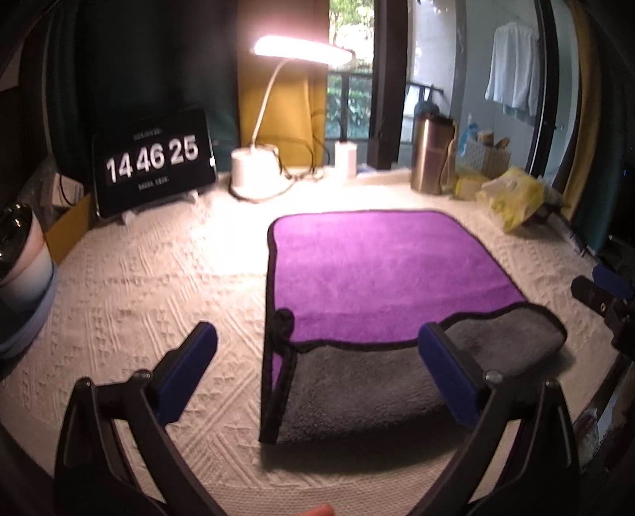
Which is nearer to us in this shot, the towel seen at (x=381, y=274) or the point at (x=279, y=225)?

towel seen at (x=381, y=274)

What's the distance to the point at (x=462, y=283) from the camera position? Give it in cm. Number only.

24.0

From where this photo was taken, how far away is the point at (x=179, y=249)? Give it in cm. Number only.

28.5

Say which is nearer to the lens: the point at (x=303, y=189) or the counter seen at (x=151, y=286).

counter seen at (x=151, y=286)

The towel seen at (x=381, y=274) and the counter seen at (x=151, y=286): distance? Give it in cm. Number only.

25.9

How far is the point at (x=335, y=201) from me, looking through this camera? Give it in cm. Number only.

40.2

Find the depth of the point at (x=509, y=299). Give it in cm. Number only.

21.5

Let me know the depth of the point at (x=443, y=166). Give it in cm. Number only.

40.1

